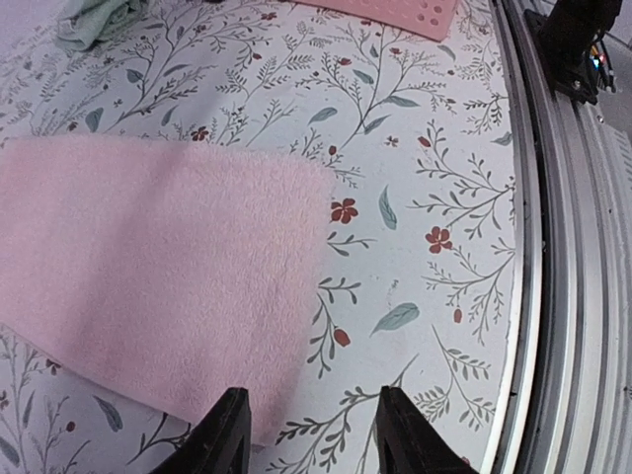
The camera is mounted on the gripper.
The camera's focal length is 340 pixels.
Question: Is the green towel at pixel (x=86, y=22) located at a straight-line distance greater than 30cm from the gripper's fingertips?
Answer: Yes

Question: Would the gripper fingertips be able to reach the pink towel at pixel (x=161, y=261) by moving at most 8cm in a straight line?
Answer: No

